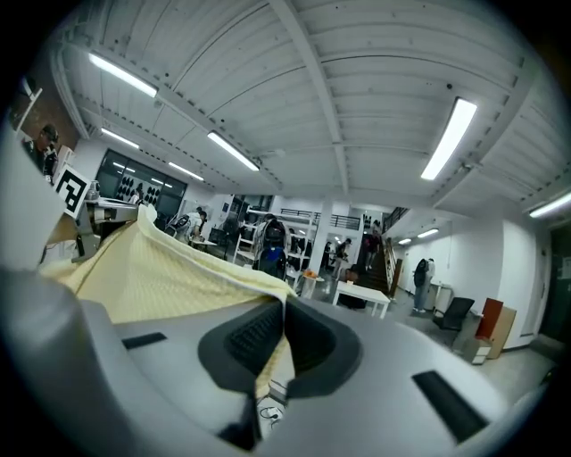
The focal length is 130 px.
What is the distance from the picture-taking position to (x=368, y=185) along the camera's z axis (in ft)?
8.84

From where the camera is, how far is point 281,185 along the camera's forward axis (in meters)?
3.94

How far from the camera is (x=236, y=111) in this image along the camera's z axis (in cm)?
154.2

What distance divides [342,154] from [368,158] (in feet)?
1.72

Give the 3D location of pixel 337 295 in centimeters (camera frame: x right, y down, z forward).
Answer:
(73.9, 98.7, 183.4)

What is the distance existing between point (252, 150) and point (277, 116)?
1120mm

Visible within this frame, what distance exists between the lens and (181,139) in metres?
2.31

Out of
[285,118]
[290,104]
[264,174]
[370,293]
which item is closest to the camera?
[290,104]

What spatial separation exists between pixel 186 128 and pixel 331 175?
3248 mm

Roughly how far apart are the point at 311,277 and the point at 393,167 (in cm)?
257.5

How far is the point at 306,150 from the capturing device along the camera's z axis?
7.207ft

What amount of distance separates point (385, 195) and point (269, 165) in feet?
9.21

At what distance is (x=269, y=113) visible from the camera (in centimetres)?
154.5

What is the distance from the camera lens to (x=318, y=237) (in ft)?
10.44

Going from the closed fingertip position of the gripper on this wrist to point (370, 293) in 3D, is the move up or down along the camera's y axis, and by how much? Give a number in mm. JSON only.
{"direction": "down", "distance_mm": 982}

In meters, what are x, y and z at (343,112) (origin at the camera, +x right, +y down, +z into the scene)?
(0.677, -1.442, 1.255)

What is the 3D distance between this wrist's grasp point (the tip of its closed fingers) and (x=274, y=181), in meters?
3.82

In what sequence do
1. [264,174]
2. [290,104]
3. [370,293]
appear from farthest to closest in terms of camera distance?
[264,174], [370,293], [290,104]

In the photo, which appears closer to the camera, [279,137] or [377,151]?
[377,151]

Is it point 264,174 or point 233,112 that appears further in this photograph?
point 264,174

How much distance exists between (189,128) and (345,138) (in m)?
2.92

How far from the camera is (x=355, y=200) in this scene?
116.77 inches

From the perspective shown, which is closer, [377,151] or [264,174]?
[377,151]

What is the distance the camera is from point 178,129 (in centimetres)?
196.9

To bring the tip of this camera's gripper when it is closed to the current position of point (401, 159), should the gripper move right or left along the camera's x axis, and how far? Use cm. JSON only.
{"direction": "right", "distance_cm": 180.2}

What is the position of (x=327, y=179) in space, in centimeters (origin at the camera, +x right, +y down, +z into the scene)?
(94.0, -119.7, 301.8)

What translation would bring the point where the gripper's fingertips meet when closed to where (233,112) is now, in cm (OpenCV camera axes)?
(-83.2, -184.2, 147.2)
